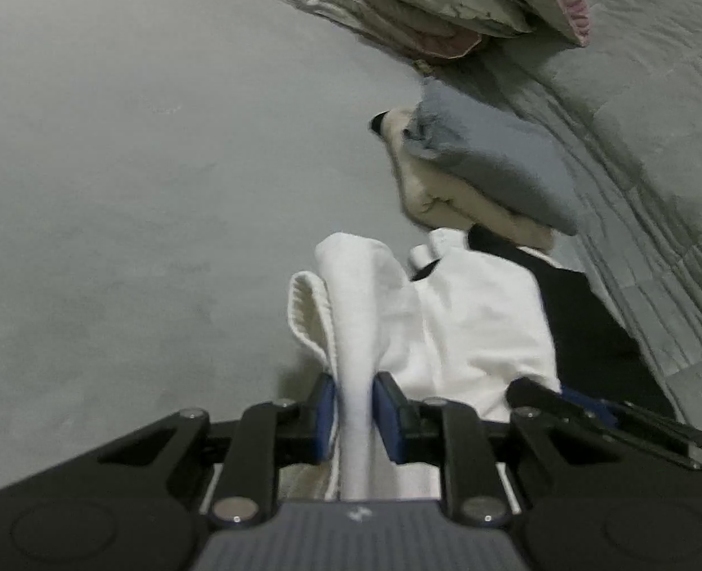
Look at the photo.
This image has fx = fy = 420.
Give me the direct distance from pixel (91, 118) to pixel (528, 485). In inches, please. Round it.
~13 in

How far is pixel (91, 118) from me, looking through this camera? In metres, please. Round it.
~0.24 m

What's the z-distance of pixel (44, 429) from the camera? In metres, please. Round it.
~0.13 m

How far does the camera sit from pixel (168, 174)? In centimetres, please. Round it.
~25 cm

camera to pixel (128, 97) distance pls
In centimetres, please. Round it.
~27 cm

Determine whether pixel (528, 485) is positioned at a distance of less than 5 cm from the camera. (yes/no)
no

